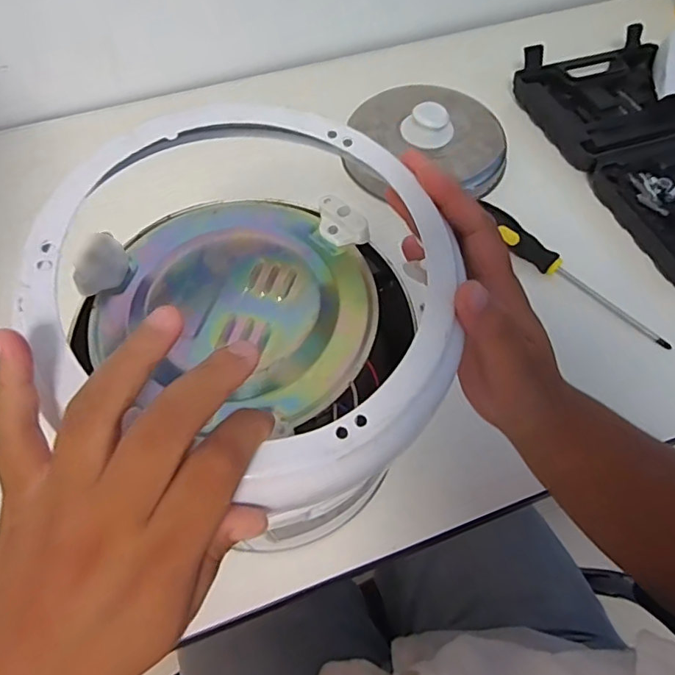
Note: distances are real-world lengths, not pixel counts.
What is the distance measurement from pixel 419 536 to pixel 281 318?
211mm

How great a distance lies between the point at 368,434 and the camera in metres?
0.206

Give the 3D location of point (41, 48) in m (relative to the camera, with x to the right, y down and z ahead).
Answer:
(-0.350, -0.342, 0.607)

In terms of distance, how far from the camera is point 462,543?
0.523 metres

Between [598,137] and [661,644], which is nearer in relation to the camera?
[661,644]

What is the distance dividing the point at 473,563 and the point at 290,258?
1.242 feet

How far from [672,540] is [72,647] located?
1.000ft

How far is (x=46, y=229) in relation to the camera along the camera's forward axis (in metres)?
0.227

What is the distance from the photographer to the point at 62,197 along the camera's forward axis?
236 mm

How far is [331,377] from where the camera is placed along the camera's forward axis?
270 millimetres

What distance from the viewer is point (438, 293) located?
0.231 metres

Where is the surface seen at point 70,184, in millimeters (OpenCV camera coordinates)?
(-124, -71, 240)

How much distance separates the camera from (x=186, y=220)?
32.3 cm

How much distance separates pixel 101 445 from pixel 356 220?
0.191 m

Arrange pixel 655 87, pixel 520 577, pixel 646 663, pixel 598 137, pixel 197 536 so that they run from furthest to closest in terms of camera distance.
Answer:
pixel 655 87 > pixel 598 137 > pixel 520 577 > pixel 646 663 > pixel 197 536

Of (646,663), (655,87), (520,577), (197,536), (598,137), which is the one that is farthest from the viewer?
(655,87)

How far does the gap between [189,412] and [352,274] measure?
153 millimetres

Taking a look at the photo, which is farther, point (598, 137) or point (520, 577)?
point (598, 137)

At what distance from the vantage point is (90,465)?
0.570 feet

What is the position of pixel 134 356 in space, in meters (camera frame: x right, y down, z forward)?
(-0.070, 0.007, 0.180)

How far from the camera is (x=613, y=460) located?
0.972ft

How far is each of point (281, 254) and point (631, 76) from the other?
61.0 cm
